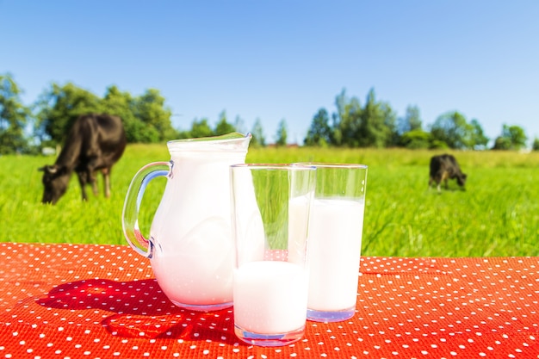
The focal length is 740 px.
Q: How big is the glass milk jug near 189,220 along its longest side? Measure in centimeters.
A: 15.7
Q: What is the real-world size of the jug spout near 213,143 at its longest? Measure in centimeters.
A: 7.8
Q: Tell me the actual length of the jug handle near 135,206. Measure in centimeters.
A: 8.4
Q: Do you know how wide the tall glass of milk near 270,251 is? Measure in centimeters.
A: 5.9
Q: What is the true 3D distance from the milk in glass near 334,253 to the glass milk jug near 189,220? Measure in centimeters.
A: 13.7
